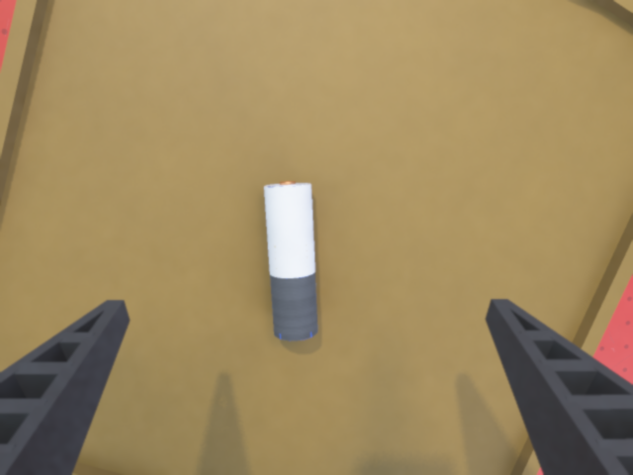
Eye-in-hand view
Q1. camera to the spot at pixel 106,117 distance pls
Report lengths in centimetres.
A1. 20.0cm.

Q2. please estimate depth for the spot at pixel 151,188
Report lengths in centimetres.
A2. Looks like 20.6cm.

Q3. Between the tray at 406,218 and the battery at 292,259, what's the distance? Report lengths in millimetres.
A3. I'd say 61mm.

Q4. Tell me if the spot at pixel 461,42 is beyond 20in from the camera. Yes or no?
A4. no

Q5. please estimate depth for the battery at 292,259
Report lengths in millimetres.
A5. That's 194mm.

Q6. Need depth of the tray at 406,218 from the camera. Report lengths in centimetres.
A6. The camera is 21.4cm from the tray at 406,218.

